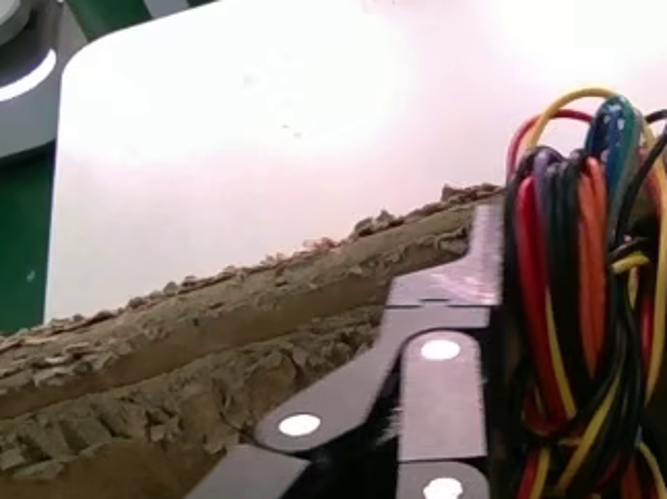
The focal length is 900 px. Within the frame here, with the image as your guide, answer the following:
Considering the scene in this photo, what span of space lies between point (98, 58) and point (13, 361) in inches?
28.16

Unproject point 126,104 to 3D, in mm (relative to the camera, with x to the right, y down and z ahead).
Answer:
(-163, -120, 784)

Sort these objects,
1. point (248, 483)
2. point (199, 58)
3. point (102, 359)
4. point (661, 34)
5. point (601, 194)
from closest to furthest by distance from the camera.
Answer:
1. point (248, 483)
2. point (601, 194)
3. point (102, 359)
4. point (661, 34)
5. point (199, 58)

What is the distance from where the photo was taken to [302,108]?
0.70 metres

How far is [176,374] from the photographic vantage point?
180 mm

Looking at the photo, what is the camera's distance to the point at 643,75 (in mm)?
601

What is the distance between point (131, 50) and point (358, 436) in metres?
0.80

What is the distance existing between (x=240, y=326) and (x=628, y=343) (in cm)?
7.6

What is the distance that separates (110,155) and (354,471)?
0.67 meters

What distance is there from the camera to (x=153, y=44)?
845 mm

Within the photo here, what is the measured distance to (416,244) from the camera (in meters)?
0.17

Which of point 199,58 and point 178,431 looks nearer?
point 178,431

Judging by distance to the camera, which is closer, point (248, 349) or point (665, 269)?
point (665, 269)

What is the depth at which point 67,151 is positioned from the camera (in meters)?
0.76

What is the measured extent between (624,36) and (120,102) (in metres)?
0.41

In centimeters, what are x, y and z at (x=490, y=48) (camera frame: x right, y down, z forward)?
(12.0, -15.5, 68.0)

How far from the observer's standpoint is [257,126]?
0.71m

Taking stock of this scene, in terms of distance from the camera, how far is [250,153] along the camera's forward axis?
2.241 feet

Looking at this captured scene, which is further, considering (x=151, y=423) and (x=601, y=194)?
(x=151, y=423)

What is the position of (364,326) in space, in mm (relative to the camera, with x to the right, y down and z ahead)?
(7, 15, 178)

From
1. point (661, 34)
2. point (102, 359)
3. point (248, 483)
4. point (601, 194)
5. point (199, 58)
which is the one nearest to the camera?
point (248, 483)

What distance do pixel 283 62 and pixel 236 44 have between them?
0.213 ft

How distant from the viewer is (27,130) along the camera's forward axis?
1.91 meters
